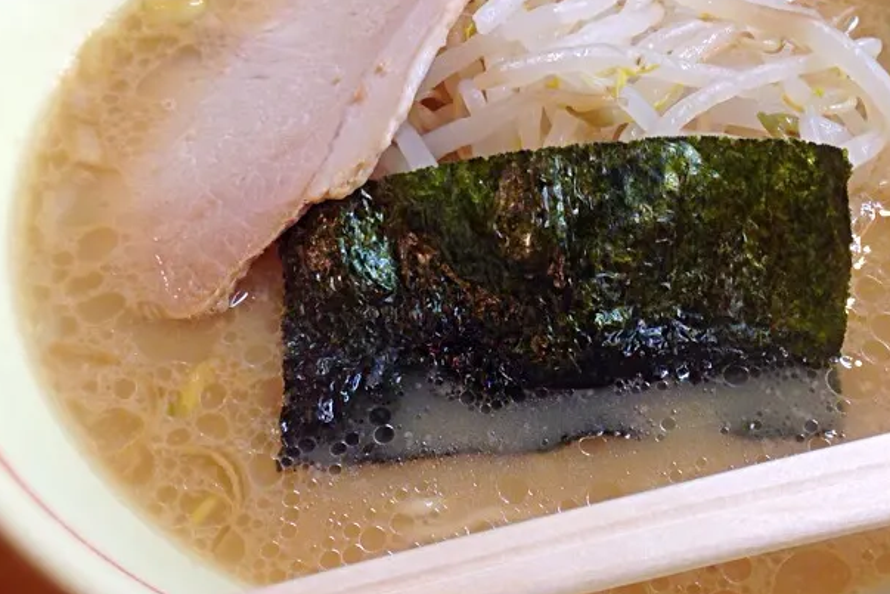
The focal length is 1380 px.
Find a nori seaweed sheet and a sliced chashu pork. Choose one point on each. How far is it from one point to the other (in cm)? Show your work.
Nori seaweed sheet: at (558, 282), depth ≈ 19.5 cm
Sliced chashu pork: at (301, 98), depth ≈ 22.8 cm
Gap across the image ≈ 5.2 cm
Depth gap = 22.8 − 19.5 = 3.3 cm
Straight-line distance = √(gap across the image² + depth gap²) = √(5.2² + 3.3²) = 6.2 cm
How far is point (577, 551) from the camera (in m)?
0.158
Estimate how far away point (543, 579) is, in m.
0.156
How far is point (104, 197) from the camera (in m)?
0.223
